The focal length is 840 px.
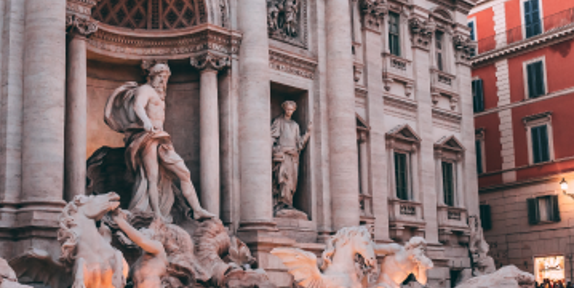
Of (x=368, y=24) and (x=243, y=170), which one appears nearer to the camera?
(x=243, y=170)

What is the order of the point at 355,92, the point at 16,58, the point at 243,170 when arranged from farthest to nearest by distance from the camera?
the point at 355,92, the point at 243,170, the point at 16,58

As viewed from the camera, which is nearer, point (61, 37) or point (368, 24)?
point (61, 37)

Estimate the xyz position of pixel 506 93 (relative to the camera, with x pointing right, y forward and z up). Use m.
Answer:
(8.94, 35.17, 2.04)

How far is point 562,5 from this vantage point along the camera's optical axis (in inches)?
1335

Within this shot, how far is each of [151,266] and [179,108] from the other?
7.55m

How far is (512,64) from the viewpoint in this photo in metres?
35.1

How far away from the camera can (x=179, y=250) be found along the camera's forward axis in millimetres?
16006

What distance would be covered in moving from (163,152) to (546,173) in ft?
64.4

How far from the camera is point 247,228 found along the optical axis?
19.6 m

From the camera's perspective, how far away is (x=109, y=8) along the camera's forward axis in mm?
20060

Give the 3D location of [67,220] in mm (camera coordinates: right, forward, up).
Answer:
(-3429, 12963, -1187)

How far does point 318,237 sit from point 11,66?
9.40 metres

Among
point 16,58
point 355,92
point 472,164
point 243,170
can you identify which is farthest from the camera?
point 472,164

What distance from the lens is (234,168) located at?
20095 millimetres

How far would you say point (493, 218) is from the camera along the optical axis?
34877 mm

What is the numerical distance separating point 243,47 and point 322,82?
317cm

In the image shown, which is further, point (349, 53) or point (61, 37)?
point (349, 53)

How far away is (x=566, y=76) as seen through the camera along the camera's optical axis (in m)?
33.0

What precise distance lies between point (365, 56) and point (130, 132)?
957 centimetres

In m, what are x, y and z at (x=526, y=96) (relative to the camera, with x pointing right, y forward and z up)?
(9.55, 34.35, 1.86)

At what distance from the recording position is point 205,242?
17.2m

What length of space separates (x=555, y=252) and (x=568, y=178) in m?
2.81
